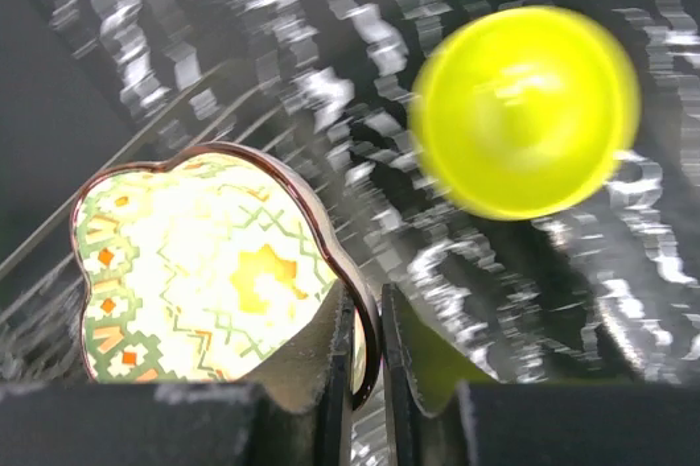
the yellow bowl at (526, 104) breadth:
14 centimetres
the patterned bowl at (209, 254) distance from the yellow bowl at (526, 104):
23 centimetres
distant one of the yellow bowl at (526, 104), the patterned bowl at (209, 254):
the yellow bowl
